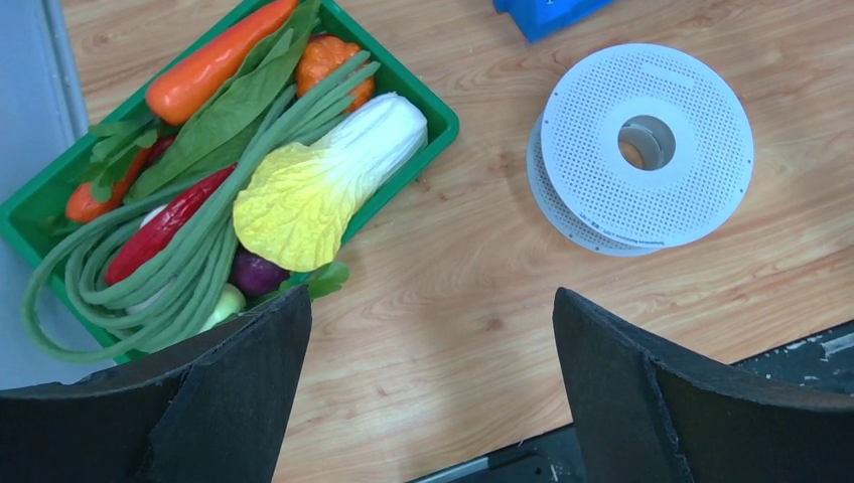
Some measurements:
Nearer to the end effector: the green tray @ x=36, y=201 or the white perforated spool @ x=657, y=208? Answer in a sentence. The white perforated spool, it's closer.
